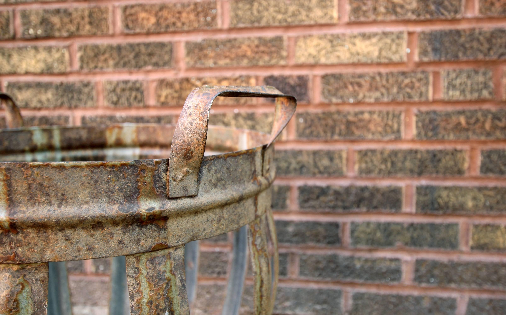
* **length (the tan brick at column 404, row 235) (centimeters):** 19.5
* **Euclidean distance the tan brick at column 404, row 235 to the speckled brown brick at column 351, row 48 (centimeters):** 34.9
* **the speckled brown brick at column 351, row 48 major axis length (centimeters):** 19.1
